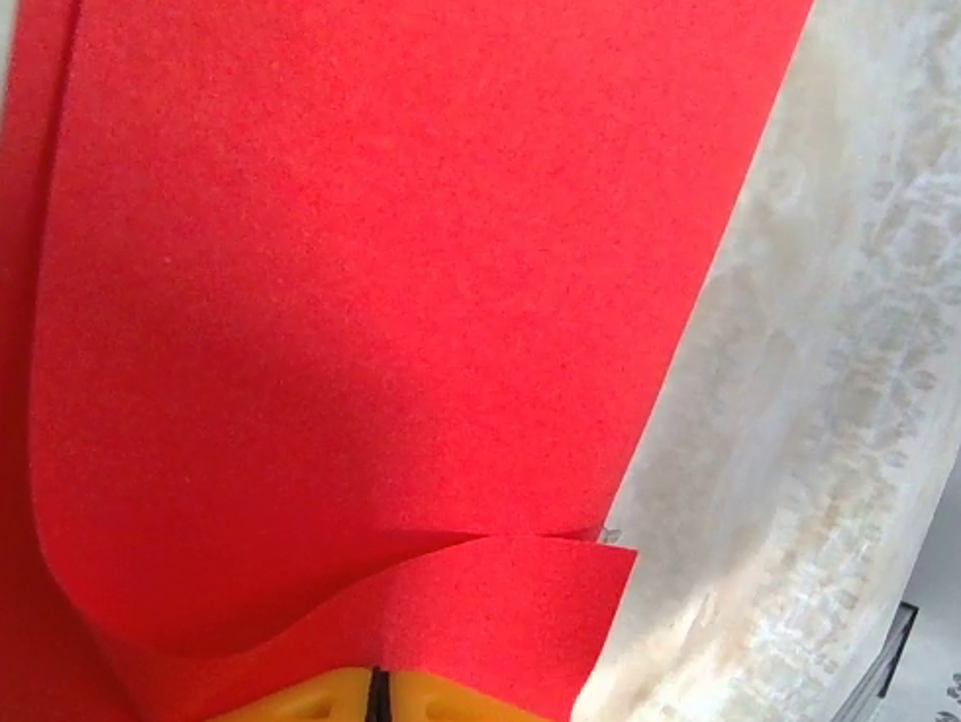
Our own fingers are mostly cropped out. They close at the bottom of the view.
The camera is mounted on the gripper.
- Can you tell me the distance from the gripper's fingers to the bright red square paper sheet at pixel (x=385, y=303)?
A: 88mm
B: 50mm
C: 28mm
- B
